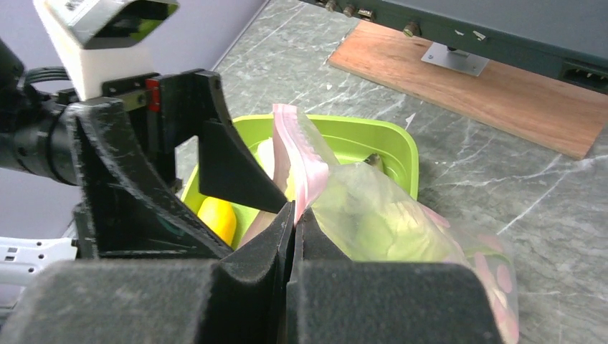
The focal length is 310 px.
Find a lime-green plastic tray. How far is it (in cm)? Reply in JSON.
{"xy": [358, 136], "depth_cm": 47.4}
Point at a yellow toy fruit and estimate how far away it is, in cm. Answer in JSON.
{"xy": [216, 211], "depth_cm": 50.4}
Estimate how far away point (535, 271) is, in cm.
36.1
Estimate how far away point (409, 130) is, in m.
0.50
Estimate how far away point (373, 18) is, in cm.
29.2
